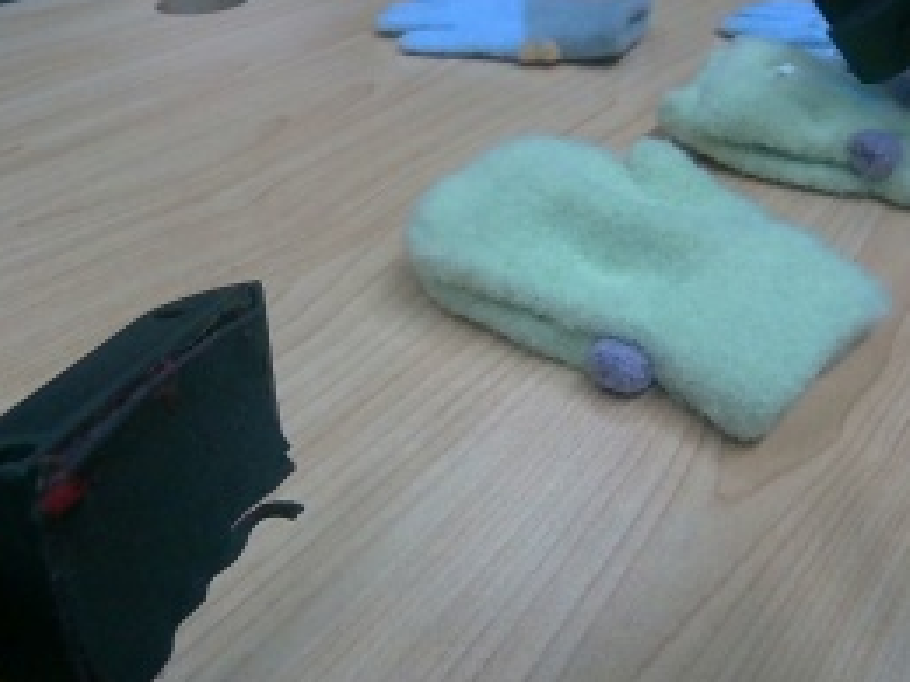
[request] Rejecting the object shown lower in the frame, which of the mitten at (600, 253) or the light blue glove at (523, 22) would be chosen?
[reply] The light blue glove
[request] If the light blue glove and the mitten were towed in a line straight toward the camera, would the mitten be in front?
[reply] Yes
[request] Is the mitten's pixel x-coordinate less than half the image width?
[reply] No
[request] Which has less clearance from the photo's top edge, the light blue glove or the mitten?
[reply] The light blue glove
